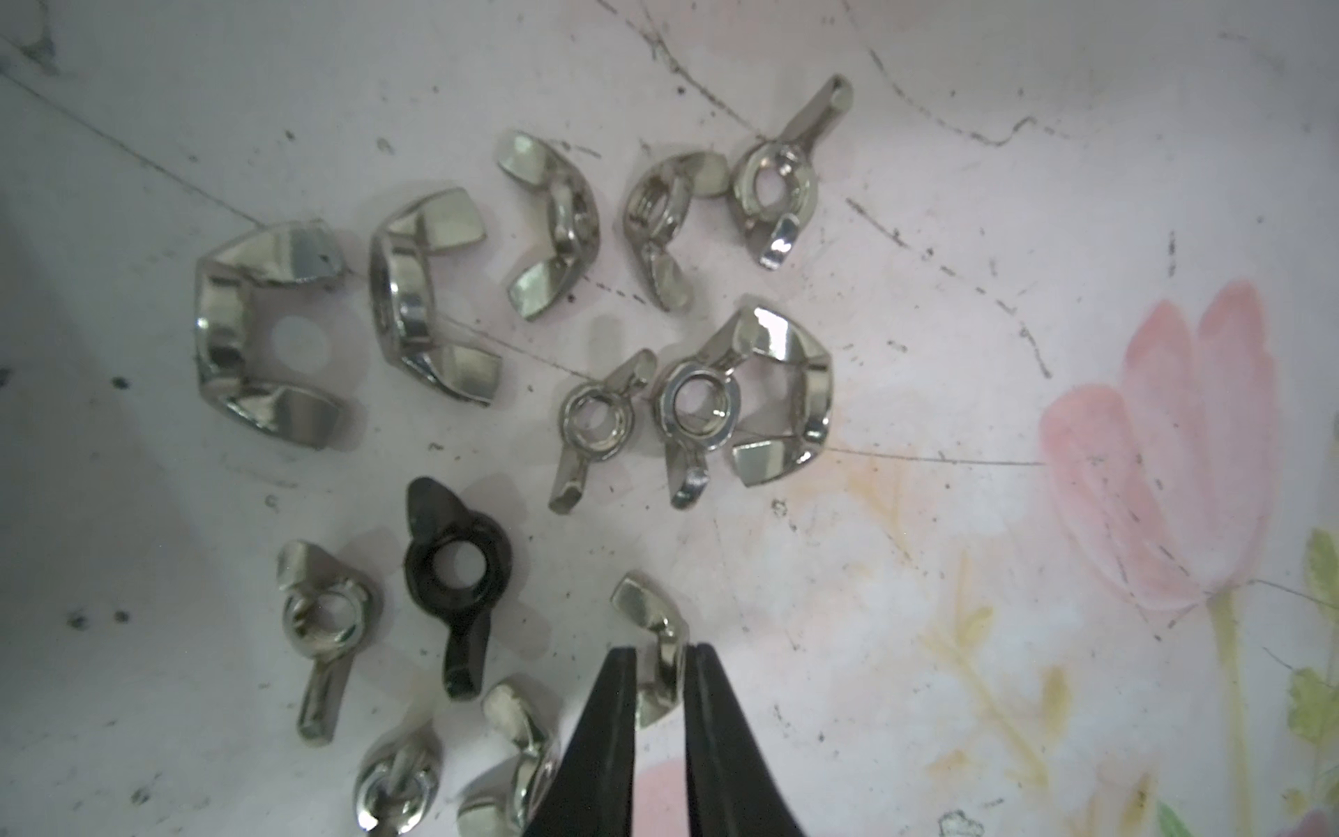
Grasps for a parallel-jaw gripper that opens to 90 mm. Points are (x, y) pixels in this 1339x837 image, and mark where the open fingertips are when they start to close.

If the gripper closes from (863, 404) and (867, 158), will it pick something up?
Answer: No

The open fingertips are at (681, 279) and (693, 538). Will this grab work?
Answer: Yes

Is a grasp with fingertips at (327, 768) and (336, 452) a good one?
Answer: Yes

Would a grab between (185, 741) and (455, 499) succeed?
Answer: No

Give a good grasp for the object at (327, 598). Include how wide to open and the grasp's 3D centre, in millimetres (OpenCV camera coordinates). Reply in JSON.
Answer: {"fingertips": [[293, 446], [356, 771]], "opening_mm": 64, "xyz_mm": [-66, 38, 92]}

